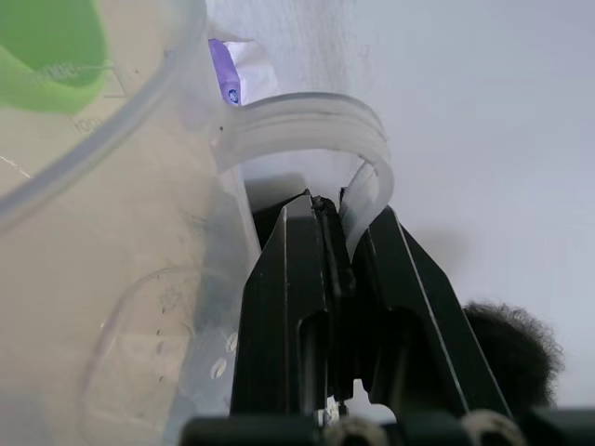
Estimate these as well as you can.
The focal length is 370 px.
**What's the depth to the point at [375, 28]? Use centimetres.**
61 centimetres

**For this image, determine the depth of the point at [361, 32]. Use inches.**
24 inches

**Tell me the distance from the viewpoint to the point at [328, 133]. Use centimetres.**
7 centimetres

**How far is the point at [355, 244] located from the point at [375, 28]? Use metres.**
0.65 metres

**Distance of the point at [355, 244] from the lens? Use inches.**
3 inches

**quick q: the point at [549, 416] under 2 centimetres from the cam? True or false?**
false

